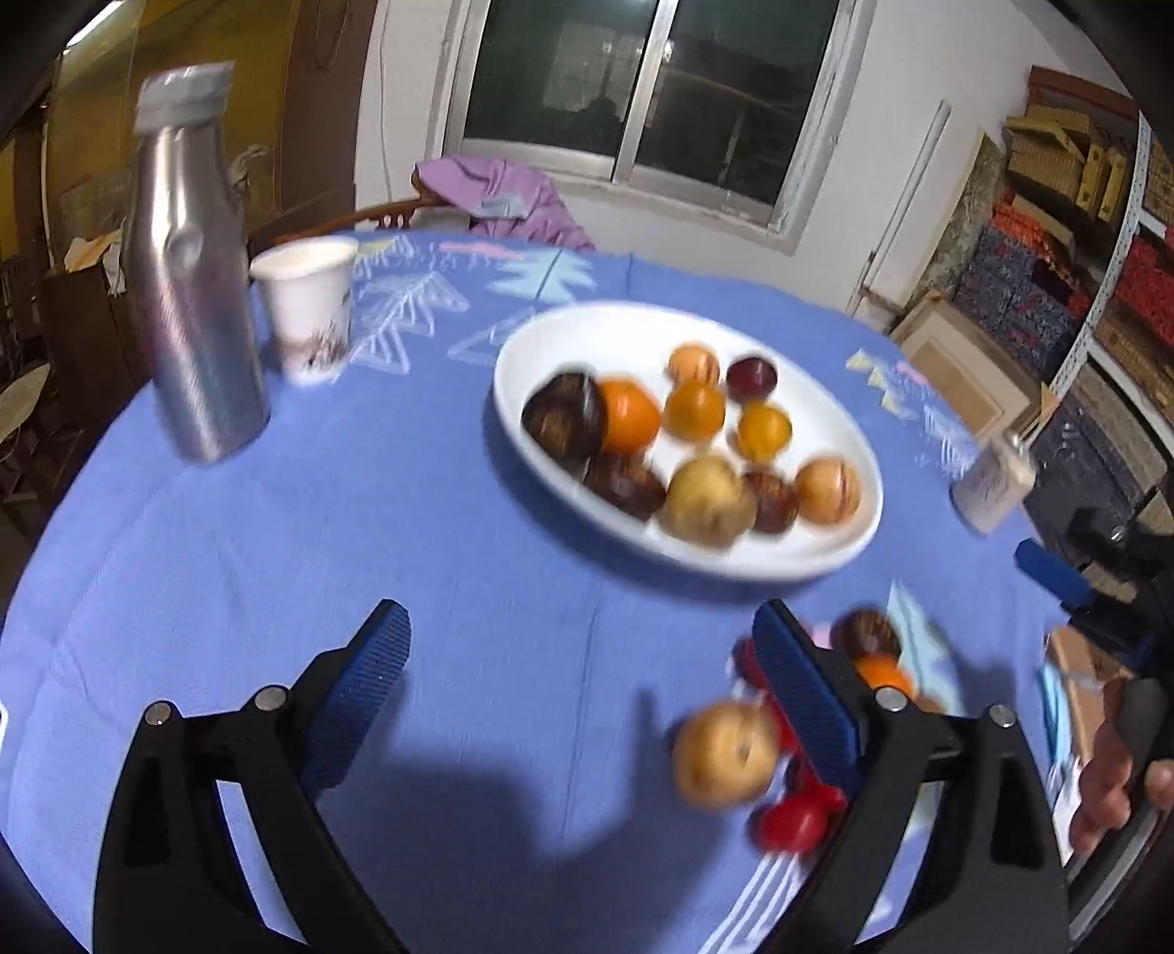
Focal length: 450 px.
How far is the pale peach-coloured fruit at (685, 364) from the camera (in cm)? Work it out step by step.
Physical size ≈ 3.8 cm
Endpoints: (667, 365), (719, 363)
Size in pixels = √((719 - 667)² + (365 - 363)²) = 52 px
Distance = focal length × physical size / size in pixels = 450 × 3.8 / 52 = 32.9 cm
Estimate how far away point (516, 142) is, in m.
1.105
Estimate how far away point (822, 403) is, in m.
0.312
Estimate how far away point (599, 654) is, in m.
0.179
